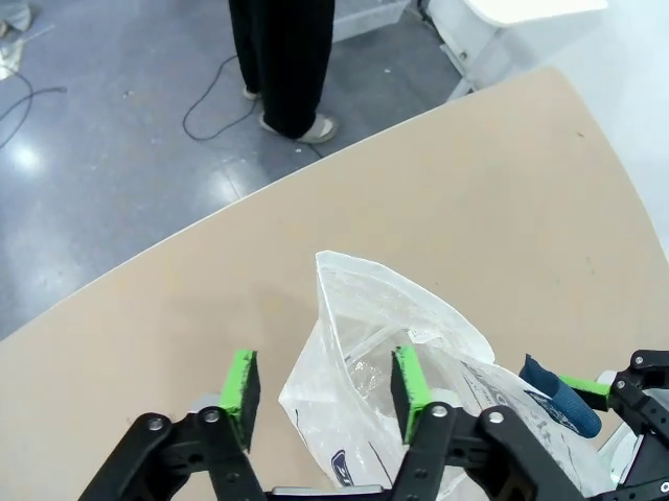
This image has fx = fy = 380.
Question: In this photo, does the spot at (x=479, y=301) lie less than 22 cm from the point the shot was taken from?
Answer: No.

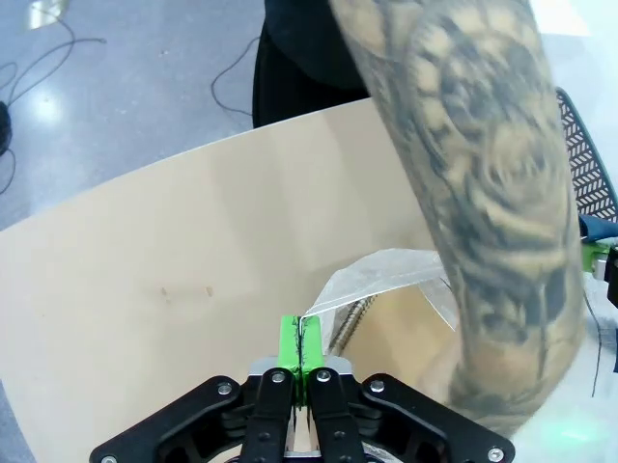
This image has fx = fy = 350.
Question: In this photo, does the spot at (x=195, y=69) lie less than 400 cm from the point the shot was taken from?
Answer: Yes.

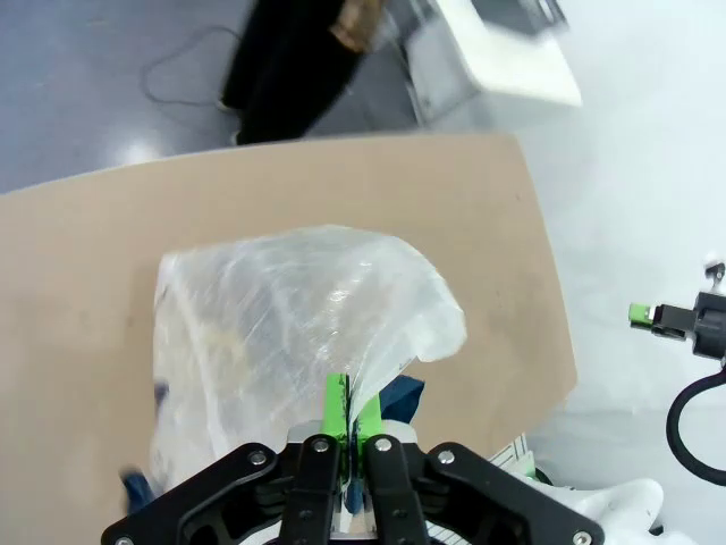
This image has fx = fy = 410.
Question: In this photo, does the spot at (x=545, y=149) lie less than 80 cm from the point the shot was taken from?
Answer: No.

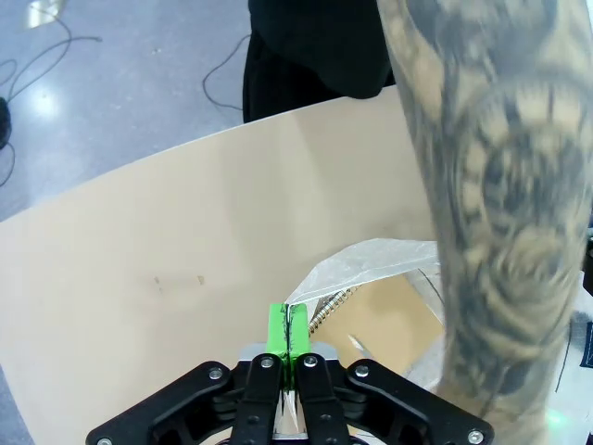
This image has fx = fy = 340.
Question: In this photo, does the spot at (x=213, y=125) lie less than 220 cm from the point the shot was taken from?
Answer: Yes.

